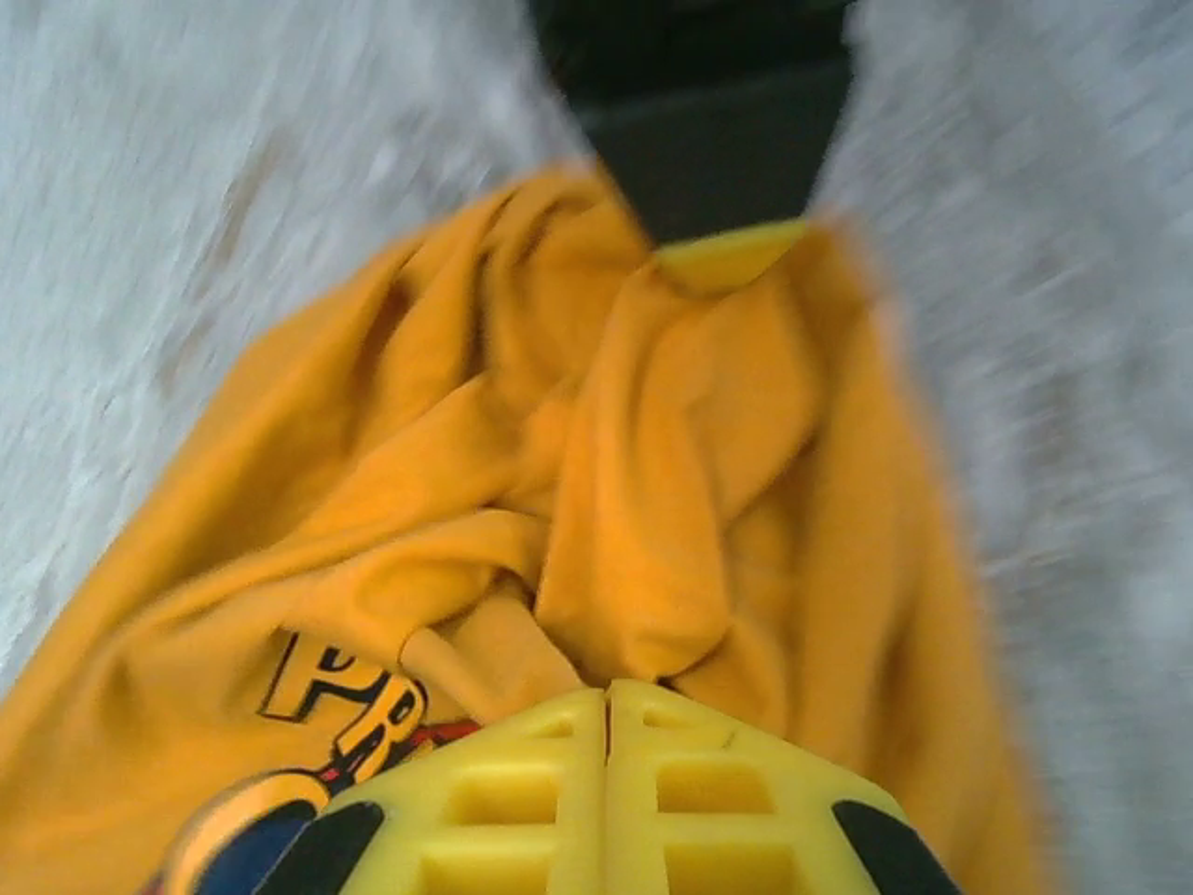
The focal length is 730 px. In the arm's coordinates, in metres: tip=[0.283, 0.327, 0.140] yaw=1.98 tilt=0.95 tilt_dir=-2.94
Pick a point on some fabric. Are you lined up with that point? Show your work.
Fabric: at (524, 470)
Where the gripper would land, going straight down: (486, 780)
Gap right in the image: about 0.002 m
Gap up in the image: about 0.079 m
Image right, in the arm's axes = (cos(yaw), sin(yaw)) = (cos(1.98), sin(1.98)) = (-0.398, 0.917)
Image up, in the arm's axes = (-sin(yaw), cos(yaw)) = (-0.917, -0.398)
Move = gap right * image right + gap up * image up = 0.002 * (-0.398, 0.917) + 0.079 * (-0.917, -0.398) = (-0.073, -0.030) m
New position = tip + move = (0.283, 0.327) + (-0.073, -0.030) = (0.210, 0.297) m
Distance to move = sqrt((-0.073)^2 + (-0.030)^2) = 0.079 m
Lined up (within 0.02 m)? 0.079 >= 0.02, so no
